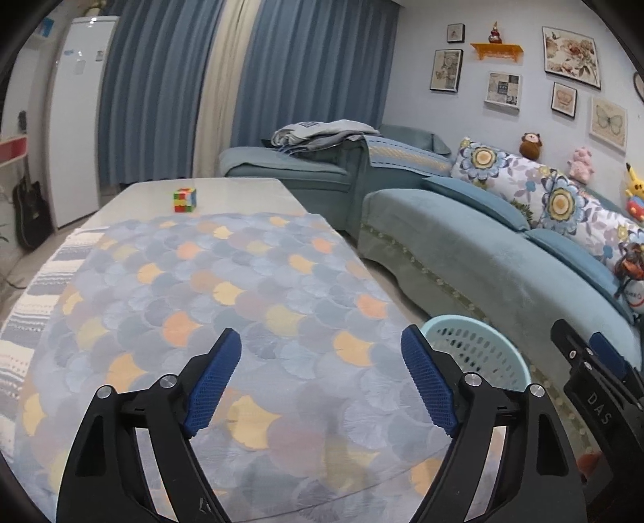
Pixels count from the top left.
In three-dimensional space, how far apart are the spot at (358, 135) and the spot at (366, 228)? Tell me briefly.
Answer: roughly 21.1 inches
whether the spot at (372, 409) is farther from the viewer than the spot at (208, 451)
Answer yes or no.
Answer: yes
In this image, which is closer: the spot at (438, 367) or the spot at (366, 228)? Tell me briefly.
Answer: The spot at (438, 367) is the nearer one.
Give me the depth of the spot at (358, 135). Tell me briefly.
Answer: The camera is 49.2 inches from the spot at (358, 135).
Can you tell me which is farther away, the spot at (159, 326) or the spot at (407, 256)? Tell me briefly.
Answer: The spot at (407, 256) is farther.
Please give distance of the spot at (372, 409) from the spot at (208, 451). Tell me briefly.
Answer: Just about 6.2 inches.
